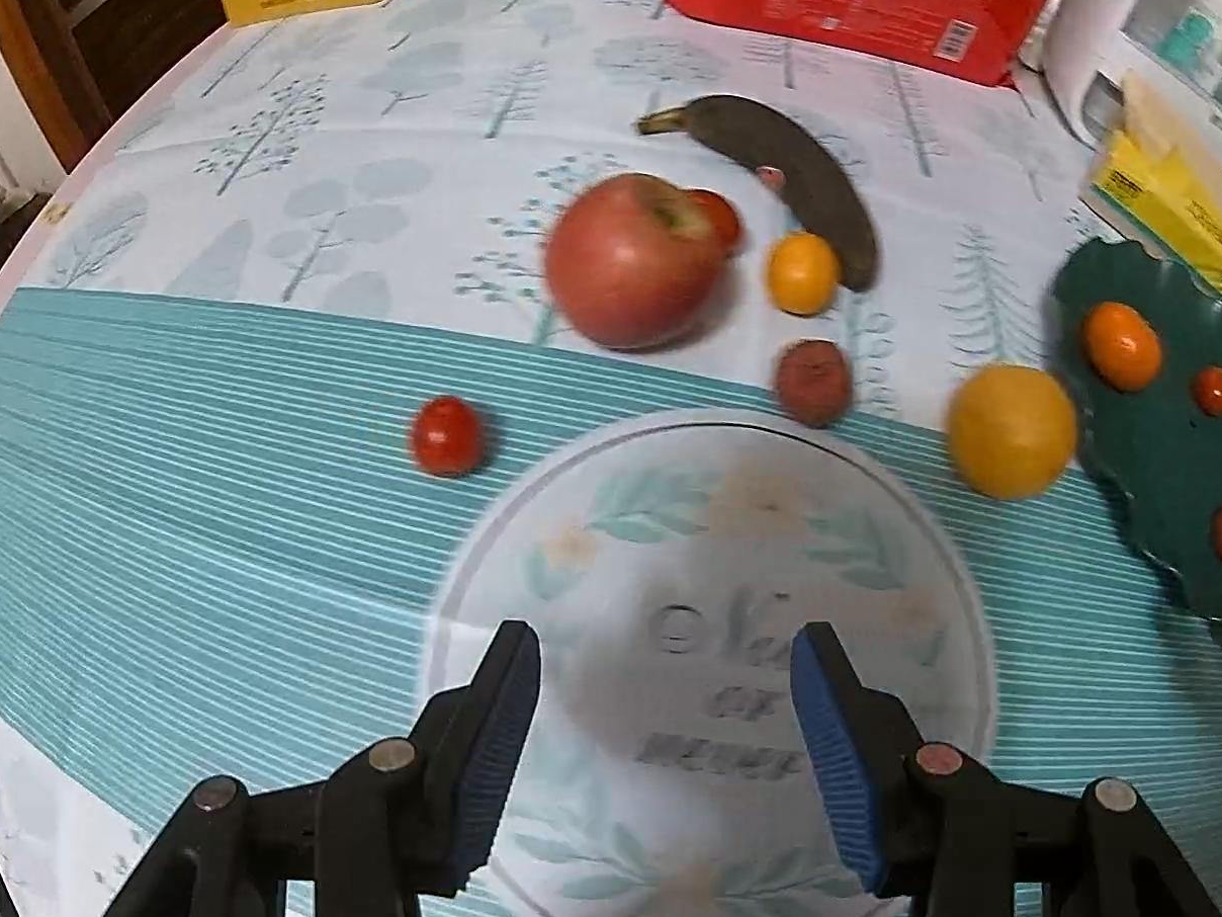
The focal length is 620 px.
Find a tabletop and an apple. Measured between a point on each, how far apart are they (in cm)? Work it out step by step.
Tabletop: pixel (731, 706), depth ≈ 19.0 cm
Apple: pixel (635, 262), depth ≈ 19.5 cm
Gap in the image plane ≈ 14.7 cm
Depth gap = 19.5 − 19.0 = 0.5 cm
Total distance = √(gap in the image plane² + depth gap²) = √(14.7² + 0.5²) = 14.7 cm
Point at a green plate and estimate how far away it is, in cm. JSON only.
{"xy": [1186, 443], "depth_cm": 24.7}
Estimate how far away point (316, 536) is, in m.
0.199
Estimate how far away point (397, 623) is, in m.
0.191
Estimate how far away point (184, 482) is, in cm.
20.0
